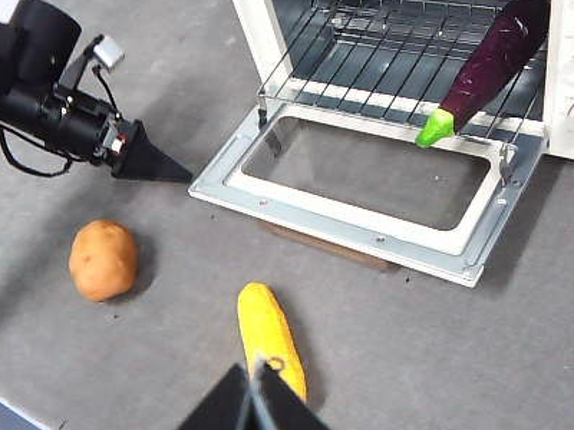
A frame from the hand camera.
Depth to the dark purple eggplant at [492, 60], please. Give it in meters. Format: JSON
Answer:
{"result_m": 0.536}
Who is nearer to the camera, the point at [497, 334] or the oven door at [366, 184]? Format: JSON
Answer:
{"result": "point at [497, 334]"}
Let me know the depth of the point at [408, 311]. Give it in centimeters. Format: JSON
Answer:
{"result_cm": 54.6}
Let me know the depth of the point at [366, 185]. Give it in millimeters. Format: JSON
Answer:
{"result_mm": 644}
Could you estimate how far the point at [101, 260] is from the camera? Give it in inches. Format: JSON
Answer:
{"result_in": 23.5}
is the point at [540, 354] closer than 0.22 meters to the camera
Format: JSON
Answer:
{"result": false}
